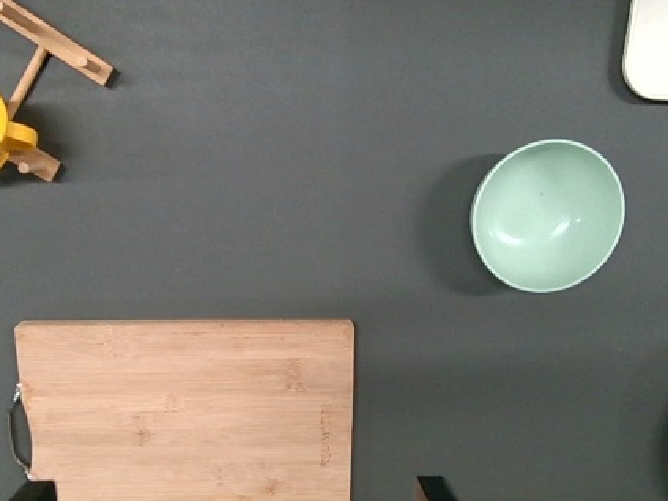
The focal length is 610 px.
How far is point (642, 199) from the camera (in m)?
0.583
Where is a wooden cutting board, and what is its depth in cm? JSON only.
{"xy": [180, 429], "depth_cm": 61.6}
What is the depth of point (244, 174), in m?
0.574
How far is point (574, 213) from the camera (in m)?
0.564
